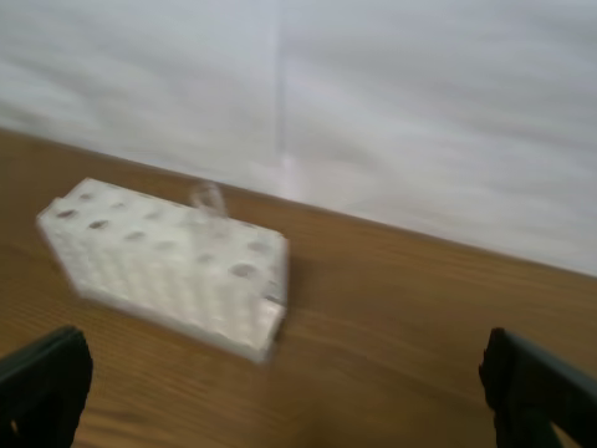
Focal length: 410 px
Camera-to-spot at (76, 319) range? -> about 340mm
Between the spot at (76, 319) and the spot at (179, 270), how far is it? -> about 138mm
Check whether the distance from the camera to the spot at (239, 192) exceeds 1000mm. Write 1 for yes and 0 for no. -> 0
